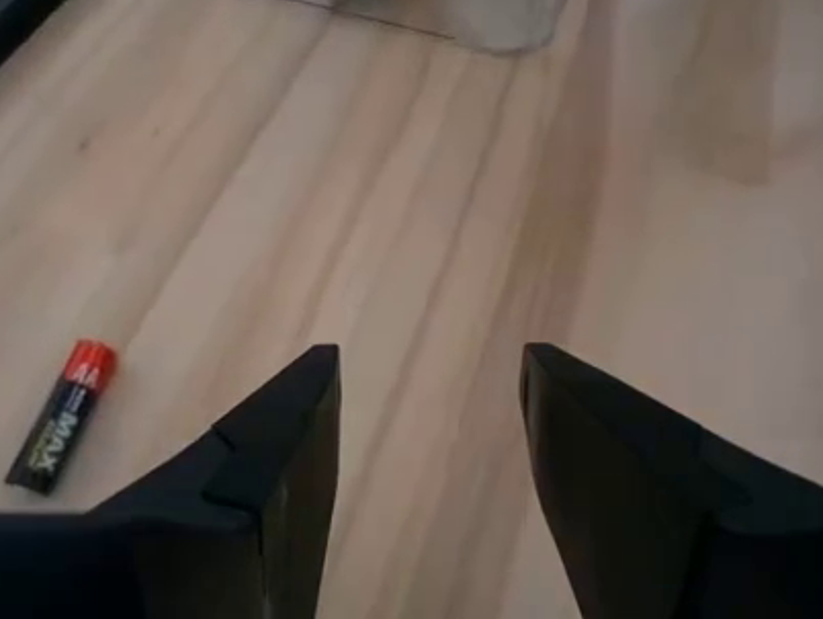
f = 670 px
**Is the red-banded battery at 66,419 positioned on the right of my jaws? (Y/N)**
N

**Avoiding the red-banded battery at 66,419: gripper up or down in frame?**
up

